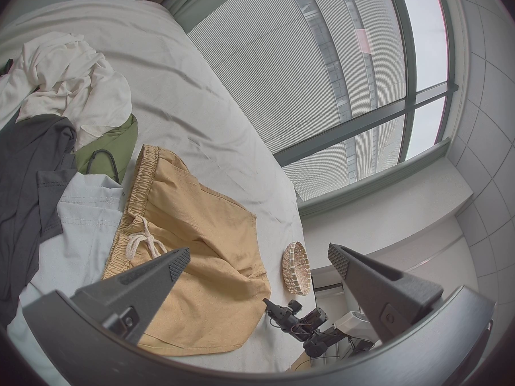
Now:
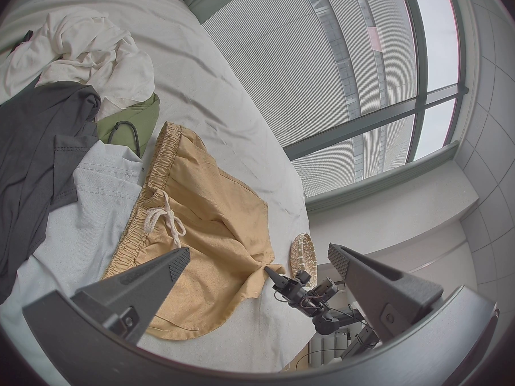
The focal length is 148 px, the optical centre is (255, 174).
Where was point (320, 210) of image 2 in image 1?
[314, 214]
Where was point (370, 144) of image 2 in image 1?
[362, 145]
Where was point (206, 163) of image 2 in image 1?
[186, 183]
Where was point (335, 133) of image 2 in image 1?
[325, 137]
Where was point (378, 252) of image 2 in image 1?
[376, 252]
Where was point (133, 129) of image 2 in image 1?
[110, 156]
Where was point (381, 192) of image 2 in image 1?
[374, 193]
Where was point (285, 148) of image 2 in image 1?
[276, 154]
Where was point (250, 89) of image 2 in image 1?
[238, 97]
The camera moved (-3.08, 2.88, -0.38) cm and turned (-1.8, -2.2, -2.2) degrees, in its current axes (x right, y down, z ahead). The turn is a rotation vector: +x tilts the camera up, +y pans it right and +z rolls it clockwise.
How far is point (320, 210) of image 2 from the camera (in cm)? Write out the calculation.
Match in image 1: (314, 214)
Lens distortion: small
Corrected for the turn = (314, 214) rotated by (1.8, 2.2, 2.2) degrees = (319, 212)
Shift in y = 212 - 210 = 2 px, too small to triangulate
Depth by eye ≈ 204.2 cm
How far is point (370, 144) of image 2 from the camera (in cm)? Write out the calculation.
Match in image 1: (362, 145)
Lens distortion: too large to triangulate
Depth by eye ≈ 137.6 cm
